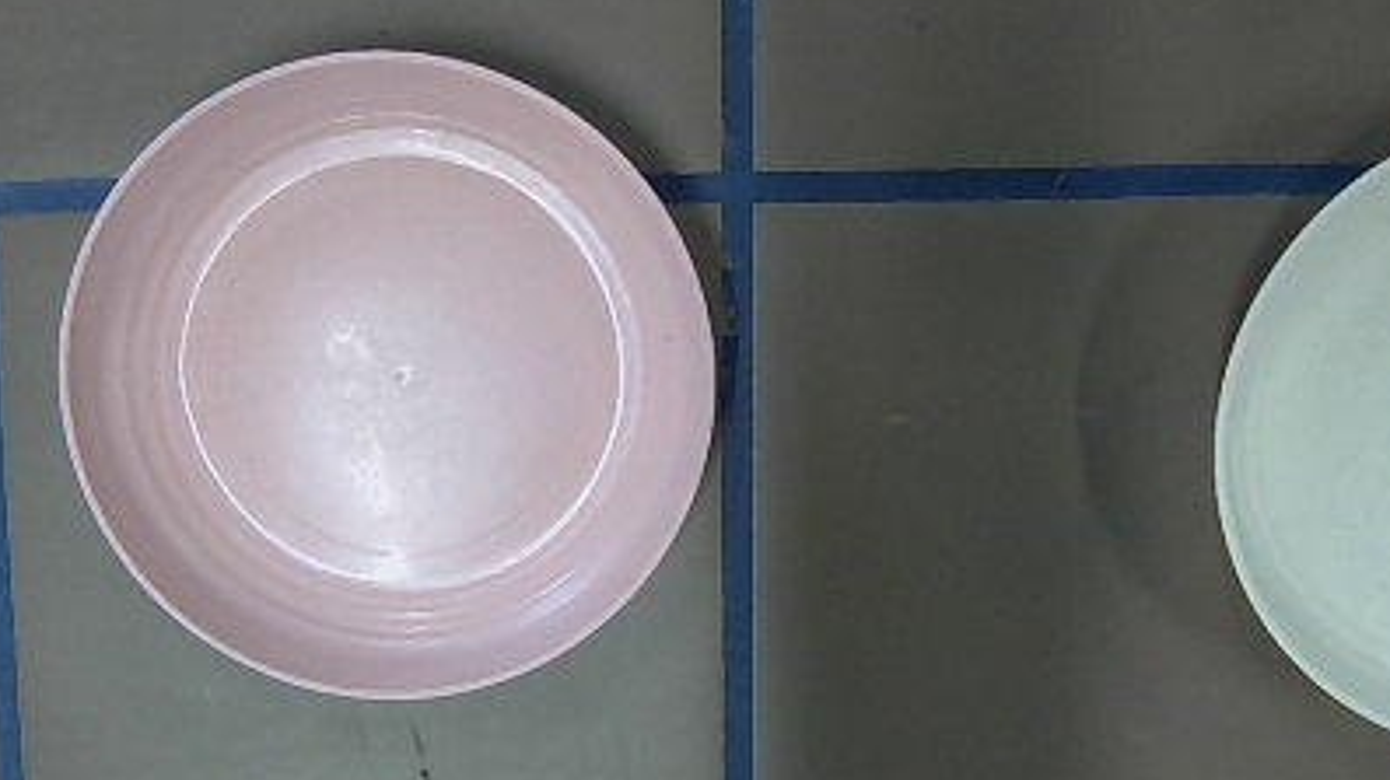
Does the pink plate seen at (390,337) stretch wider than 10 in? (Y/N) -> N.
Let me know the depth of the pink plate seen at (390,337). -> 20.5 in.
